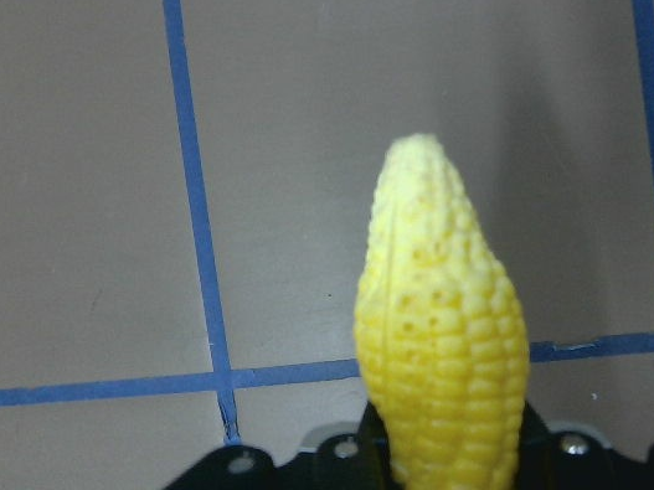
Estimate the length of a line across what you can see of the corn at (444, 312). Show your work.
True size: about 4.0 cm
Edges: (355, 312), (521, 312)
Size in the image = 521 - 355 = 166 px
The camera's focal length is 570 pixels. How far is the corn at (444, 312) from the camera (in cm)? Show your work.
Distance from the camera = focal length * true size / size in the image = 570 * 4.0 / 166 = 13.7 cm
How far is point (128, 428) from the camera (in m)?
0.33
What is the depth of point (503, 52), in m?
0.29
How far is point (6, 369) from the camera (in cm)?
34.0
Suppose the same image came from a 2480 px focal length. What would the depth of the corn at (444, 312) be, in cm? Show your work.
Distance from the camera = focal length * true size / size in the image = 2480 * 4.0 / 166 = 59.8 cm
